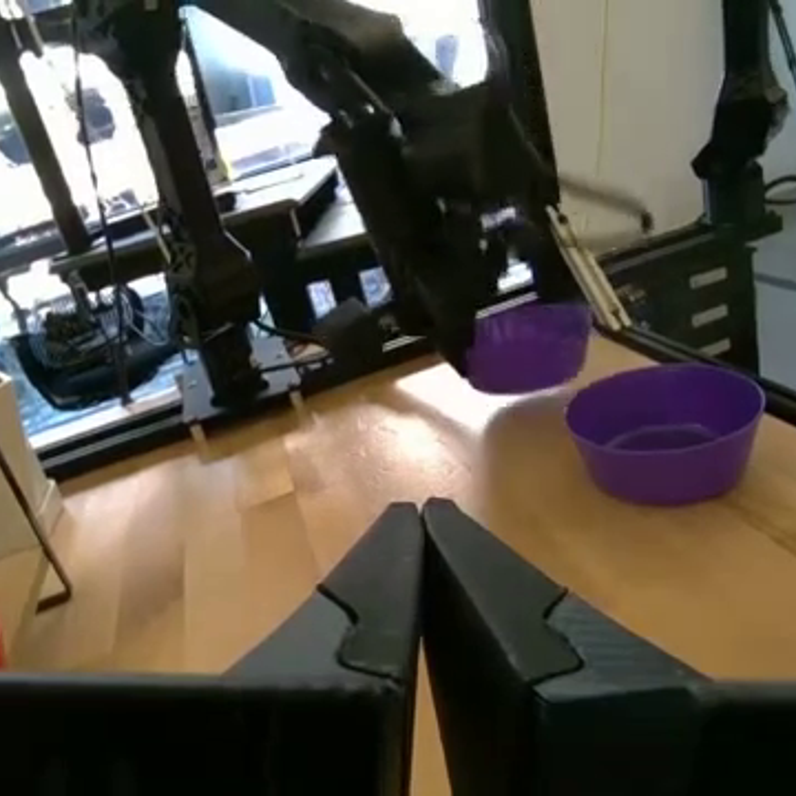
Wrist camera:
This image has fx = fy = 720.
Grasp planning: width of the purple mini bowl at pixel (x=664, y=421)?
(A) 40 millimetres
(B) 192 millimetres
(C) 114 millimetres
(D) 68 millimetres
C
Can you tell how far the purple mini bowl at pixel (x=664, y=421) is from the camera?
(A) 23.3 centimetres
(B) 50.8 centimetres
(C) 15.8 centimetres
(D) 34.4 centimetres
B
